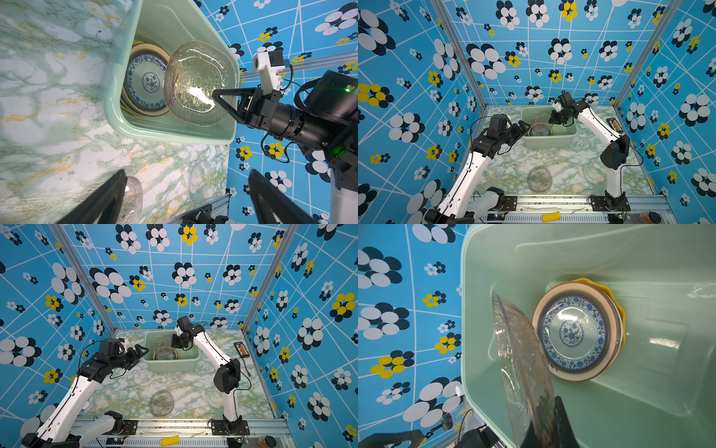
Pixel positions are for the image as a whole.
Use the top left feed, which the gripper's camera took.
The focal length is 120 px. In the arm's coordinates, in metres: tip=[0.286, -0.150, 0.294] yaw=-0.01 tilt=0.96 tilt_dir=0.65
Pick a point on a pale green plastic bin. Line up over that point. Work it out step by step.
Pale green plastic bin: at (116, 120)
Spot straight below the gripper: (90, 134)
Offset right in the image ≈ -0.016 m (measured parallel to the ground, though from here the point appears right of the landing spot)
Offset up in the image ≈ 0.038 m
Image right, in the arm's axes = (cos(yaw), sin(yaw)) = (cos(-0.01), sin(-0.01)) = (1.000, -0.010)
Image up, in the arm's axes = (-sin(yaw), cos(yaw)) = (0.010, 1.000)
Move = offset right × image right + offset up × image up = -0.016 × (1.000, -0.010) + 0.038 × (0.010, 1.000) = (-0.016, 0.038) m
Target = tip + move = (0.286, -0.150) + (-0.016, 0.038) = (0.270, -0.112) m
Distance to move = √((-0.016)² + 0.038²) = 0.041 m
Lined up already (within 0.02 m)? 0.041 ≥ 0.02, so no
